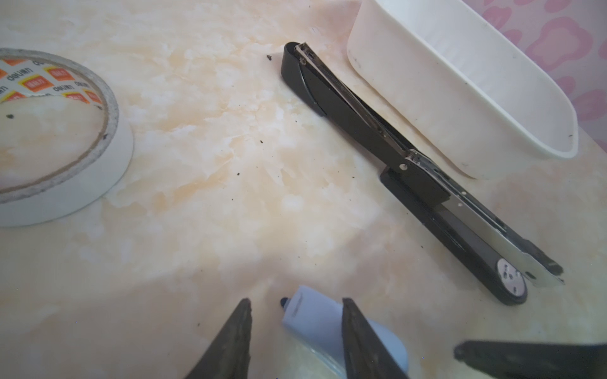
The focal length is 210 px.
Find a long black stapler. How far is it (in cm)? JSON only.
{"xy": [412, 170], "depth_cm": 17.5}
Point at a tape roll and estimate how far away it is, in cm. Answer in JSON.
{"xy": [102, 163], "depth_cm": 11.3}
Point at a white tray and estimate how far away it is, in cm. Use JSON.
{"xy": [479, 99], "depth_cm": 17.5}
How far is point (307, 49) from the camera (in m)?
0.19
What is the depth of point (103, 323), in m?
0.10
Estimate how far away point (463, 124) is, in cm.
19.6
